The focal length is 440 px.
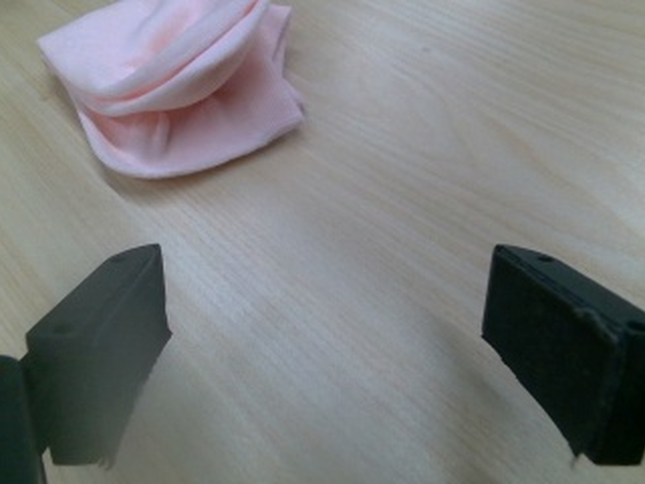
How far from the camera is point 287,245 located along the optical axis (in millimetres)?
135

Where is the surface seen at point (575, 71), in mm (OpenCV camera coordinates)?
(101, -68, 183)

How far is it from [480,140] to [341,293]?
80 millimetres

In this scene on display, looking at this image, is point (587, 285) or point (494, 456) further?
point (494, 456)

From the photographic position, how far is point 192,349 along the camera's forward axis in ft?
0.38

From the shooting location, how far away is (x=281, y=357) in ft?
0.38

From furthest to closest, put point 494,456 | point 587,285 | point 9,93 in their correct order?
1. point 9,93
2. point 494,456
3. point 587,285

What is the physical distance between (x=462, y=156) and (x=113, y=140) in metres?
0.12

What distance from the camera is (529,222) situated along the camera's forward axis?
0.463 ft

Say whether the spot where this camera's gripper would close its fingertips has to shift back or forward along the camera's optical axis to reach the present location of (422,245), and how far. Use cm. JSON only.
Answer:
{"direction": "forward", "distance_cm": 2.3}

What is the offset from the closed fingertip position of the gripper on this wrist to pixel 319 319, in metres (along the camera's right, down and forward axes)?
(-0.001, 0.015, 0.009)

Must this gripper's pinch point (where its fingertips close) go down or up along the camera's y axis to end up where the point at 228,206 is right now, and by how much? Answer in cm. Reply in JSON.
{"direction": "up", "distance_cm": 1.8}

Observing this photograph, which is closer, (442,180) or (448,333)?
(448,333)

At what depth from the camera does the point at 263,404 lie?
0.11 meters

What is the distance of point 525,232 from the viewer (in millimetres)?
139

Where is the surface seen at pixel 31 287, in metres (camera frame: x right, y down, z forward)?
(-0.088, 0.014, 0.124)

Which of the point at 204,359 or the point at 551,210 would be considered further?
the point at 551,210

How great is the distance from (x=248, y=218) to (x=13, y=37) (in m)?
0.16

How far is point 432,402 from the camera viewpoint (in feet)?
0.36

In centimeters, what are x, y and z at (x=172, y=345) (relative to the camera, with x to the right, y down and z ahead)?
(-4.1, 2.8, 11.6)

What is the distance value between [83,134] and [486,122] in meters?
0.15

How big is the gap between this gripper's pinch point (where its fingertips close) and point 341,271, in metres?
0.02

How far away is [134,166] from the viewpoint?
14.2 cm

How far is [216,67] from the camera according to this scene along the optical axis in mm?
140

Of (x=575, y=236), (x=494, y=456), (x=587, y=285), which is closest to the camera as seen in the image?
(x=587, y=285)

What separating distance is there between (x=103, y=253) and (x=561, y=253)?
139 millimetres

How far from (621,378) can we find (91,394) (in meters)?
0.07
